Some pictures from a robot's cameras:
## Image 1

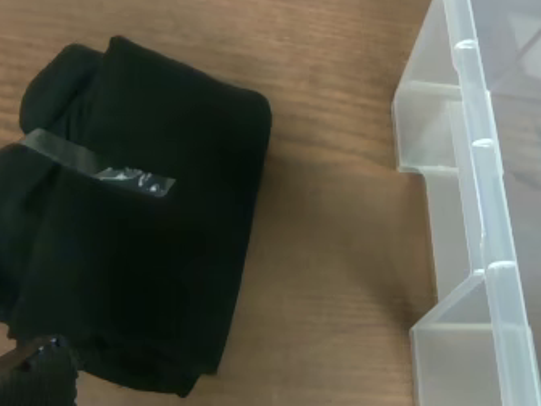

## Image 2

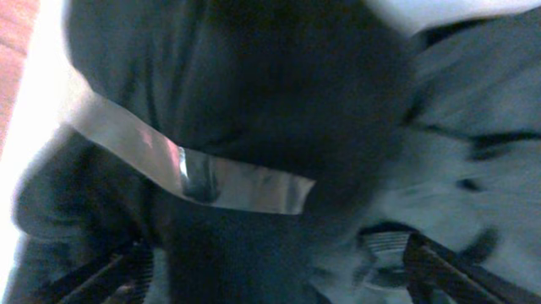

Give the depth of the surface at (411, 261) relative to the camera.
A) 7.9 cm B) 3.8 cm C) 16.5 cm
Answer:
A
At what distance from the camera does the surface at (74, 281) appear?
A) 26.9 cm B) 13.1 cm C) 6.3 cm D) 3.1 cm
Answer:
C
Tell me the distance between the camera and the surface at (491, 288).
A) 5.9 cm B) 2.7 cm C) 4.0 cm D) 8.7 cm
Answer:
A
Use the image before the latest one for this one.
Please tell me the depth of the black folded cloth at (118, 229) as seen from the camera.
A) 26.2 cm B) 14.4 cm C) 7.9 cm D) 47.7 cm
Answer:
A
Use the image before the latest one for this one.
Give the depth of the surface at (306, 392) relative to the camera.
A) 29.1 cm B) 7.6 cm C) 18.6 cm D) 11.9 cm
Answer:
A
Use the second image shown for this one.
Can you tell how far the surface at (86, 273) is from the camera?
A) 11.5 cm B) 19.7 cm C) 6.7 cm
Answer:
C
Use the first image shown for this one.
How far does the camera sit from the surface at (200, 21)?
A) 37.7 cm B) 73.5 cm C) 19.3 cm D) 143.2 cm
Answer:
A
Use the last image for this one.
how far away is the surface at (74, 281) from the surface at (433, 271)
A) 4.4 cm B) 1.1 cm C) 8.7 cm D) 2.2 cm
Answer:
C
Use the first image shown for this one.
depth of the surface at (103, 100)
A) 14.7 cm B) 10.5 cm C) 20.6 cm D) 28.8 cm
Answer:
D
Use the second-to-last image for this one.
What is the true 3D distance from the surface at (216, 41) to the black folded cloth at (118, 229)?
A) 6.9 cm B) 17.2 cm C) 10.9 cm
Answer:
B
